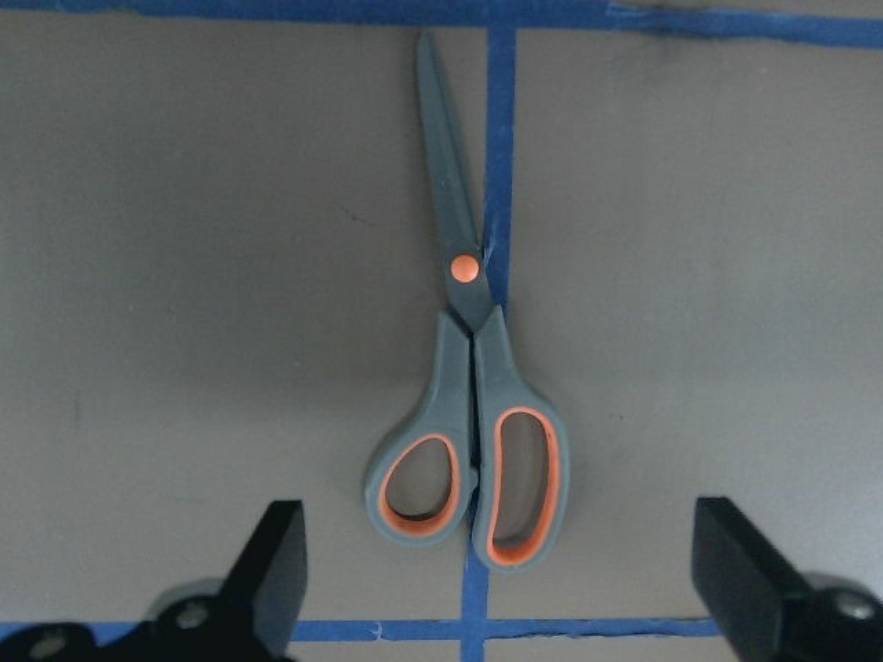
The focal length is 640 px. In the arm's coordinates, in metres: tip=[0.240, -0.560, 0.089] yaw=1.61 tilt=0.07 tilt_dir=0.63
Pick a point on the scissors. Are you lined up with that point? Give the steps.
Scissors: at (476, 389)
Going straight down, the gripper lands at: (470, 452)
Gap right in the picture ≈ 0.003 m
Gap up in the picture ≈ 0.023 m
Picture right, in the arm's axes = (cos(yaw), sin(yaw)) = (cos(1.61), sin(1.61)) = (-0.039, 0.999)
Picture up, in the arm's axes = (-sin(yaw), cos(yaw)) = (-0.999, -0.039)
Move = gap right × picture right + gap up × picture up = 0.003 × (-0.039, 0.999) + 0.023 × (-0.999, -0.039) = (-0.023, 0.002) m
Target = tip + move = (0.240, -0.560) + (-0.023, 0.002) = (0.217, -0.558) m
Distance to move = √((-0.023)² + 0.002²) = 0.023 m
Lined up (within 0.02 m)? 0.023 ≥ 0.02, so no
